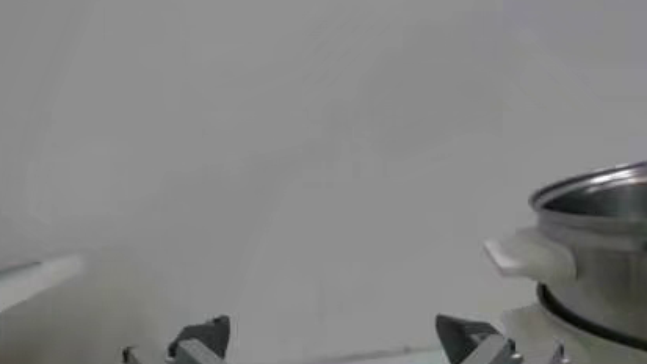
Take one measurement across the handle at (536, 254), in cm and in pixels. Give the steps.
Real size ≈ 5.4 cm
Edge pixels: (487, 254), (572, 254)
Apparent size = 572 - 487 = 85 px
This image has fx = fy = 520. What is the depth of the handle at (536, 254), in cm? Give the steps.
Depth = focal length × real size / apparent size = 520 × 5.4 / 85 = 33.0 cm
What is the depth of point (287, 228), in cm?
69.2
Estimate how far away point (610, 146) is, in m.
0.64
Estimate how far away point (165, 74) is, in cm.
68.6
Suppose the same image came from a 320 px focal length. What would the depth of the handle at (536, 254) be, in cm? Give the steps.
Depth = focal length × real size / apparent size = 320 × 5.4 / 85 = 20.3 cm
